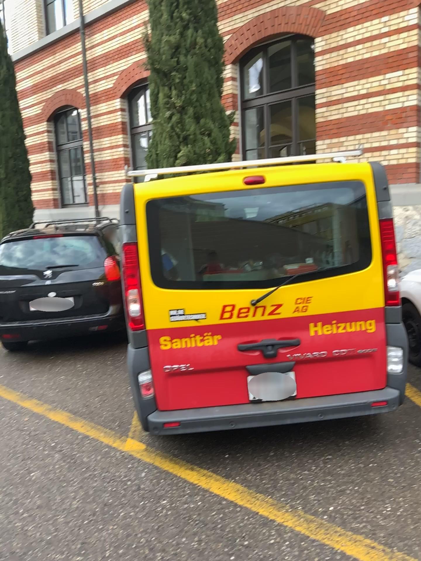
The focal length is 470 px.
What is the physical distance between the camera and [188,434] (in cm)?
340

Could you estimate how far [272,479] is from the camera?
9.25 feet

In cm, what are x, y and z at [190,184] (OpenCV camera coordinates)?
(-12, -56, 290)

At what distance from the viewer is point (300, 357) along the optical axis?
294 cm

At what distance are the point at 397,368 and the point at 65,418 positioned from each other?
8.62 ft

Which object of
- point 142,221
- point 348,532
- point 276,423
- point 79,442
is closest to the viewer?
point 348,532

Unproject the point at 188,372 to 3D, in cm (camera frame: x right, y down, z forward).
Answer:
(-13, 62, 295)

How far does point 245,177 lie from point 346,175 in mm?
613

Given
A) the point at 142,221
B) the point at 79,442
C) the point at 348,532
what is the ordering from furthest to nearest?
the point at 79,442 > the point at 142,221 > the point at 348,532

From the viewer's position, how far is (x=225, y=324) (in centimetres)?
291

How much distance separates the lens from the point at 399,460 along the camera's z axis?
291 centimetres

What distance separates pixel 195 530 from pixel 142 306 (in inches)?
50.1

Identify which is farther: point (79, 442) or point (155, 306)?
point (79, 442)

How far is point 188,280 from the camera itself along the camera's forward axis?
2.89 meters

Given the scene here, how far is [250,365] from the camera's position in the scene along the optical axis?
116 inches

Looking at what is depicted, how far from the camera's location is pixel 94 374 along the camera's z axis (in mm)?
4828

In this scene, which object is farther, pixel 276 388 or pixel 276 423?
pixel 276 423

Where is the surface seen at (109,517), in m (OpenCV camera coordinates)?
(-0.55, 1.33, 2.56)

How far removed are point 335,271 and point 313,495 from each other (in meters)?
1.30

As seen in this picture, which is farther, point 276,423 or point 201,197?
point 276,423

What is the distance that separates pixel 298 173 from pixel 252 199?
1.06 feet

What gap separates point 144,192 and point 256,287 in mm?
899

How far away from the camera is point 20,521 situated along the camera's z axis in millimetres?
2602
